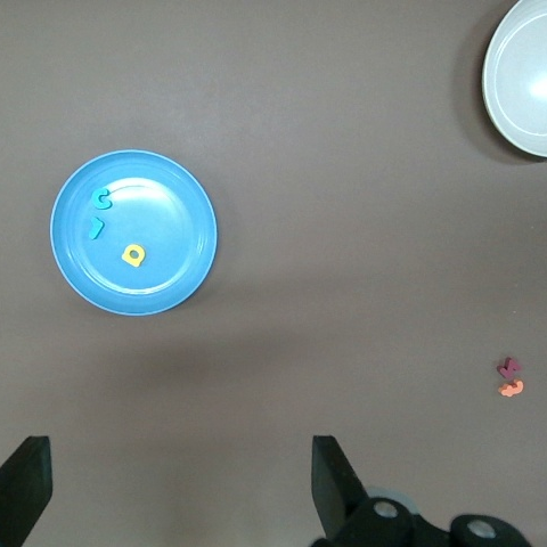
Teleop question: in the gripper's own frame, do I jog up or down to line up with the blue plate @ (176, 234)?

up

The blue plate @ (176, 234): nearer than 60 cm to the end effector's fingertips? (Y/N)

Y

